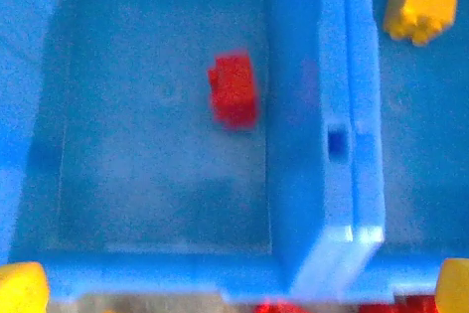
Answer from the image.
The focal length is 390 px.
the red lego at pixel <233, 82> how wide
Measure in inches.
1.0
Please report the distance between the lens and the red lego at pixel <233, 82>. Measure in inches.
8.8
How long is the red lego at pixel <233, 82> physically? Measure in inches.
1.8
